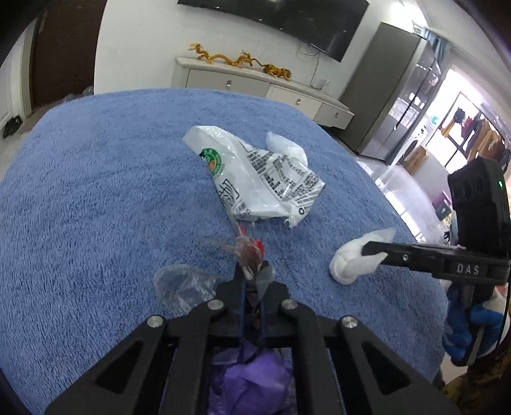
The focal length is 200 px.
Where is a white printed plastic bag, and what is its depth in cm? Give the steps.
Location: (255, 179)
Edges: (232, 216), (259, 148)
Apparent span = sqrt((259 - 232)**2 + (216 - 148)**2) = 73 px
Actual span ~ 5.8 cm
Distance from the camera = focal length * actual span / apparent span = 200 * 5.8 / 73 = 15.9 cm
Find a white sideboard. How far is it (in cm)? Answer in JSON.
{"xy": [265, 86], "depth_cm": 115.9}
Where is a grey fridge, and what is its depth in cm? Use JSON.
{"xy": [393, 89], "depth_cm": 126.6}
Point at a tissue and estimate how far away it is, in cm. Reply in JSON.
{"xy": [348, 262], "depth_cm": 14.2}
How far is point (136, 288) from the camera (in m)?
0.105
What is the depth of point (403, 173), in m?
2.526
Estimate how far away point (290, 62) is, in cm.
129.5
